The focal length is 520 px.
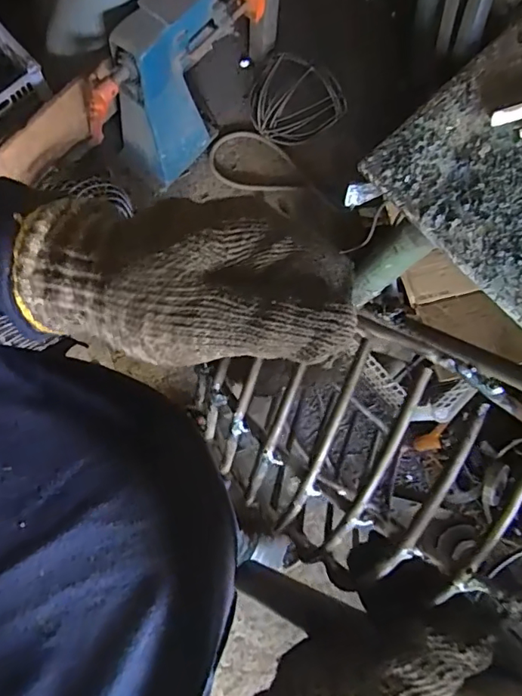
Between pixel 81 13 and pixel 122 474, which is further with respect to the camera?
pixel 81 13

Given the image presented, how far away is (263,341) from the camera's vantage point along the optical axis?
7.89 inches

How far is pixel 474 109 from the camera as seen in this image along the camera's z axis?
1.415 feet

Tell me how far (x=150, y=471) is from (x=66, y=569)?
0.219ft

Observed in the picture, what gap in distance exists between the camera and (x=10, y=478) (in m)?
0.231

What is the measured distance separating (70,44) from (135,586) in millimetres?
1199

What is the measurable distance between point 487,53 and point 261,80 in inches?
40.98

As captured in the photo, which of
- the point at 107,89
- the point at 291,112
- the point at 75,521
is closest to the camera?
the point at 75,521

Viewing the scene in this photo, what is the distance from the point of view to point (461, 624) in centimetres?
21.4

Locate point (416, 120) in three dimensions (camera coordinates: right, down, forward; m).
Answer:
(0.131, -0.193, 0.425)

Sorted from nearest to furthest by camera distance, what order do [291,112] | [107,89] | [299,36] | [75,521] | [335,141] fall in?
[75,521], [107,89], [291,112], [335,141], [299,36]

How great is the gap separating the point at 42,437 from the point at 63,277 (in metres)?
0.084

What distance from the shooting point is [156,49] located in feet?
3.218

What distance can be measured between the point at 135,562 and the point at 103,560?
0.018 m

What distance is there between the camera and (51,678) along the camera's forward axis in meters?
0.216

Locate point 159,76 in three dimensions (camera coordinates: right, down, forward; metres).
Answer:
(-0.217, -0.577, 1.043)

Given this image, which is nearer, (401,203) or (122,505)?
(122,505)

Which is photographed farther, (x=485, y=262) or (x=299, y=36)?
(x=299, y=36)

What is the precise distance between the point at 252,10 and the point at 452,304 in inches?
30.20

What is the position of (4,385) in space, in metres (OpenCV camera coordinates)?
(-0.125, 0.018, 0.251)

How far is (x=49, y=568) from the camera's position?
0.750 ft

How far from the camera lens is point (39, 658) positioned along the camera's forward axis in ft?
0.701

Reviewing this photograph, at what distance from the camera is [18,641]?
21.0cm
